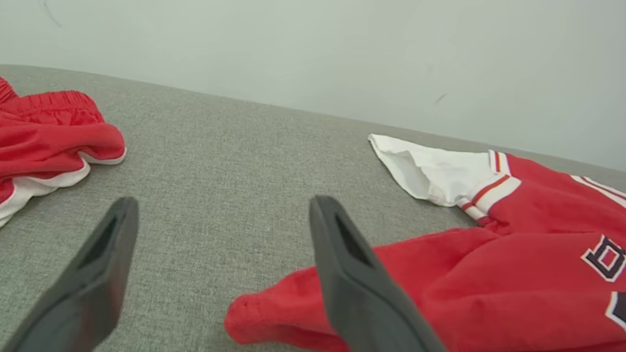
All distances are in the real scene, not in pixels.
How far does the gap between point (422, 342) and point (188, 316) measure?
0.152 m

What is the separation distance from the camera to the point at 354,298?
8.2cm

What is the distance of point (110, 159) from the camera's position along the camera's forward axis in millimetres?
263

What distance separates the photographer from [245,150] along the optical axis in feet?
1.117

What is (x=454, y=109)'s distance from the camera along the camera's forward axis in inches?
26.72

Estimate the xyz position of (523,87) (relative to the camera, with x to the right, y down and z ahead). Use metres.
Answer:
(0.291, -0.124, 0.676)

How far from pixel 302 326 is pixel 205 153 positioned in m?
0.183

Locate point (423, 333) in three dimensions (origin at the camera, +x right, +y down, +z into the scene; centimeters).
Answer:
(1.8, 2.6, 7.3)

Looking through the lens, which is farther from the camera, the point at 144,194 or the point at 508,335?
the point at 144,194

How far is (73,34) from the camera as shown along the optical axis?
0.550m

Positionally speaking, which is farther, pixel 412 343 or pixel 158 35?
pixel 158 35

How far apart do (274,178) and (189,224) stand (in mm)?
85

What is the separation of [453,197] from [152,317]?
23.1cm

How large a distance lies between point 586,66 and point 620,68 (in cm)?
4.7

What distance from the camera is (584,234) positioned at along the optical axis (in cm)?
30.2

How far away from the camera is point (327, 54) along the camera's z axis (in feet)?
2.027

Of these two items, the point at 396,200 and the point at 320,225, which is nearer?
the point at 320,225

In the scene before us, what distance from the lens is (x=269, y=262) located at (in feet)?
0.786

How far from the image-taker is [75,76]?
42.8 centimetres

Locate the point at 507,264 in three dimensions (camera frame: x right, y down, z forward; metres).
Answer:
(0.104, 0.049, 0.255)

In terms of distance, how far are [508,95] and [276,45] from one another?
0.340 m

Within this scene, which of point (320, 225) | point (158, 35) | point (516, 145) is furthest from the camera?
point (516, 145)

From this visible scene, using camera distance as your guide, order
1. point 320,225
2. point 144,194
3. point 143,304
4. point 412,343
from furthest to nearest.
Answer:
point 144,194
point 143,304
point 320,225
point 412,343
